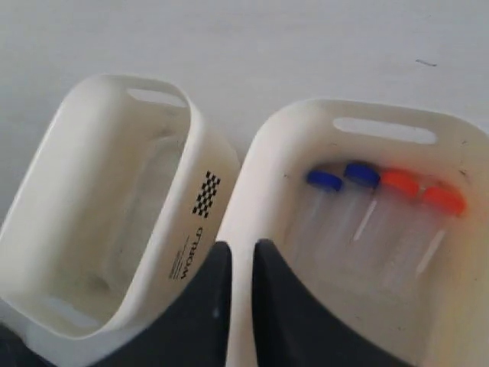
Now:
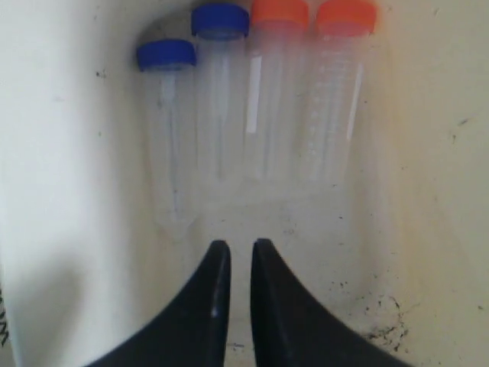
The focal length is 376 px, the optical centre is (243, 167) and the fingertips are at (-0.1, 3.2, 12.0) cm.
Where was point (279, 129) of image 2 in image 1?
[373, 246]
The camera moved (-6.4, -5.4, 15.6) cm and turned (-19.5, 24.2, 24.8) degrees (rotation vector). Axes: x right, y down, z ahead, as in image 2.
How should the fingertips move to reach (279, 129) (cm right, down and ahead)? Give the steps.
Same point in image 1: (373, 246)
Lens distortion: small
Without the rotation = (373, 246) rotated by (19.5, -24.2, -24.8) degrees = (205, 93)
Disparity in x = 205 − 279 = -74 px
Pixels from centre = 205 − 243 = -38 px
Depth = (focal length × move right − pixels from centre × move ahead) / disparity = (376 × (-6.4) − (-38) × 15.6) / (-74) = (-2406.4 − (-592.8)) / (-74) = -1813.6 / (-74) = 24.5 cm
Right of the camera = (x − centre x) × depth / focal length = (279 − 243) × 24.5 / 376 = 2.3 cm
Down from the camera = (y − centre y) × depth / focal length = (129 − 167) × 24.5 / 376 = -2.5 cm
Offset = (right, down, depth) − fingertips = (2.3, -2.5, 24.5) − (-0.1, 3.2, 12.0) = (2.4, -5.7, 12.5) cm
Is that point where the fingertips would close? no
